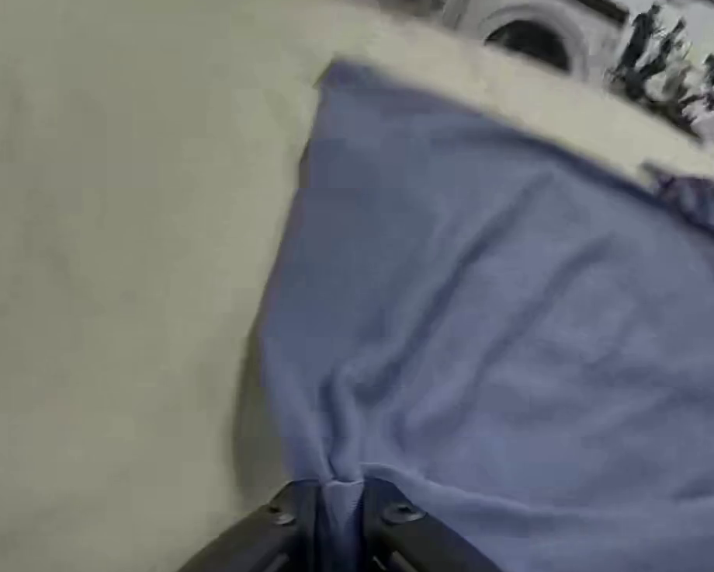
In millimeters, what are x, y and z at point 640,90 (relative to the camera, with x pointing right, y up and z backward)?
(4257, 2889, -5335)

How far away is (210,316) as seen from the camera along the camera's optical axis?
0.705 ft

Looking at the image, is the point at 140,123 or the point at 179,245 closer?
the point at 179,245

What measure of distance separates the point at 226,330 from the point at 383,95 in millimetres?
310

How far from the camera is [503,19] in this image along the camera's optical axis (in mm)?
1316

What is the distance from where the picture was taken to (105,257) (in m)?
0.219

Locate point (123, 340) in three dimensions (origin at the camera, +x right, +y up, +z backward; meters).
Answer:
(-0.112, -0.026, -0.193)

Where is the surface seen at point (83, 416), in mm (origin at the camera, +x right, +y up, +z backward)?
(-119, -57, -164)

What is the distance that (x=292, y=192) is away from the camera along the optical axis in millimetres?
296

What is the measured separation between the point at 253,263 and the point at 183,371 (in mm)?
77

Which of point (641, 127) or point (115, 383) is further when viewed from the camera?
point (641, 127)

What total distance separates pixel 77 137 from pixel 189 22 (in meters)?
0.330

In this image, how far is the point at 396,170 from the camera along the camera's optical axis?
0.977 ft

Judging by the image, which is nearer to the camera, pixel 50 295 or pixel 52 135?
pixel 50 295

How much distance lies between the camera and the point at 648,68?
517.2 cm

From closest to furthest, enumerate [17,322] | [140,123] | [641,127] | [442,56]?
1. [17,322]
2. [140,123]
3. [442,56]
4. [641,127]

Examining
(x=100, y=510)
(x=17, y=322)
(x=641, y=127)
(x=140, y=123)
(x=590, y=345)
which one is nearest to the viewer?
(x=100, y=510)

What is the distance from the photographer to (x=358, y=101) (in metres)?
0.402

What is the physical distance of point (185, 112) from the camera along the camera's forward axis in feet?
1.084

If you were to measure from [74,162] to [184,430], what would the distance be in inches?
8.11

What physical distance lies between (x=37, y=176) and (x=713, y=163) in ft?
5.020

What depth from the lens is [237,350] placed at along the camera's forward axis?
20.7cm

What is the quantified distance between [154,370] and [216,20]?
0.544 meters
